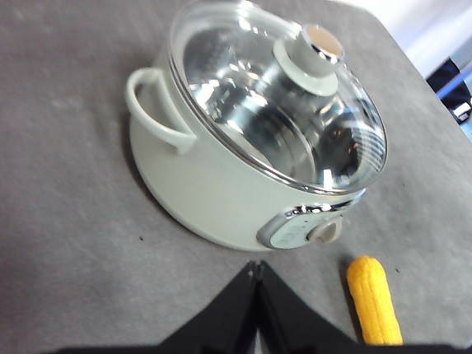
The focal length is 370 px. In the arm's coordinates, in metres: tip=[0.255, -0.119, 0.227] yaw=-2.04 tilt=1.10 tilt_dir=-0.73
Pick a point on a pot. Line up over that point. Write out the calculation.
Pot: pixel (259, 136)
Going straight down, the gripper lands: below the picture
Offset right in the picture ≈ 0.096 m
Offset up in the picture ≈ 0.302 m
Picture right, in the arm's axes = (cos(yaw), sin(yaw)) = (cos(-2.04), sin(-2.04)) = (-0.452, -0.892)
Picture up, in the arm's axes = (-sin(yaw), cos(yaw)) = (0.892, -0.452)
Move = offset right × picture right + offset up × picture up = 0.096 × (-0.452, -0.892) + 0.302 × (0.892, -0.452) = (0.226, -0.222) m
Goal = tip + move = (0.255, -0.119) + (0.226, -0.222) = (0.481, -0.341) m
Length of the move = √(0.226² + (-0.222)²) = 0.317 m
Lined up to begin with (within 0.02 m)? 0.317 ≥ 0.02, so no
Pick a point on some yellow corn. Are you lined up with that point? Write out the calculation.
Yellow corn: pixel (366, 275)
Going straight down, the gripper lands: below the picture
Offset right in the picture ≈ 0.237 m
Offset up in the picture ≈ 0.139 m
Picture right, in the arm's axes = (cos(yaw), sin(yaw)) = (cos(-2.04), sin(-2.04)) = (-0.452, -0.892)
Picture up, in the arm's axes = (-sin(yaw), cos(yaw)) = (0.892, -0.452)
Move = offset right × picture right + offset up × picture up = 0.237 × (-0.452, -0.892) + 0.139 × (0.892, -0.452) = (0.017, -0.274) m
Goal = tip + move = (0.255, -0.119) + (0.017, -0.274) = (0.272, -0.393) m
Length of the move = √(0.017² + (-0.274)²) = 0.275 m
Lined up (within 0.02 m)? 0.275 ≥ 0.02, so no
